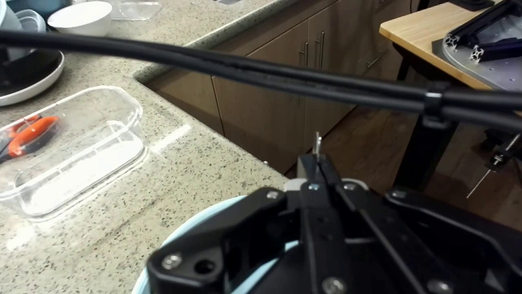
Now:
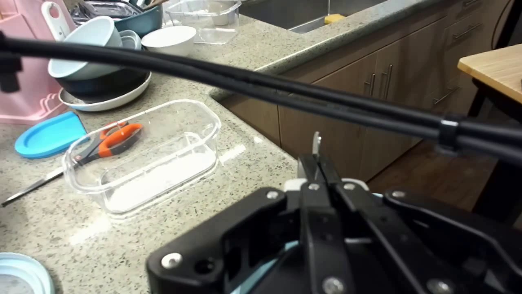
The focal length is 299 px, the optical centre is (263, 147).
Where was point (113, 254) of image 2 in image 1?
[35, 260]
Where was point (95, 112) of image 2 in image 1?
[1, 106]
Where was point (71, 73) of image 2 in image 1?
out of view
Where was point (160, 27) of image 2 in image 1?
[70, 3]
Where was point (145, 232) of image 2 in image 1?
[71, 231]
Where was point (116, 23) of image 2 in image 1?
[9, 2]
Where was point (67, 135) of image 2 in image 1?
out of view
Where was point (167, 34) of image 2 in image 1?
[79, 11]
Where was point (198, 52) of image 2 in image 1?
[119, 30]
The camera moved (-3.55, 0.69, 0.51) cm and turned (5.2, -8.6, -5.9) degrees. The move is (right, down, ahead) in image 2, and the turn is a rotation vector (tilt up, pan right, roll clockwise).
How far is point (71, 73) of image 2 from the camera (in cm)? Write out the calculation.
Same point in image 1: out of view, so can't triangulate
Depth ≈ 50.7 cm
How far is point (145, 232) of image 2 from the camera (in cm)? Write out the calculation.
Same point in image 1: (71, 231)
Lens distortion: small
Without the rotation = (71, 231) rotated by (-5.2, 8.6, 5.9) degrees = (117, 236)
Shift in x = 117 - 145 = -28 px
Pixels from centre = 117 - 263 = -146 px
Depth = (focal length * move right - pixels from centre * move ahead) / shift = (299 * (-3.55) - (-146) * 0.51) / (-28) = (-1061.45 - (-74.46)) / (-28) = -986.99 / (-28) = 35.2 cm
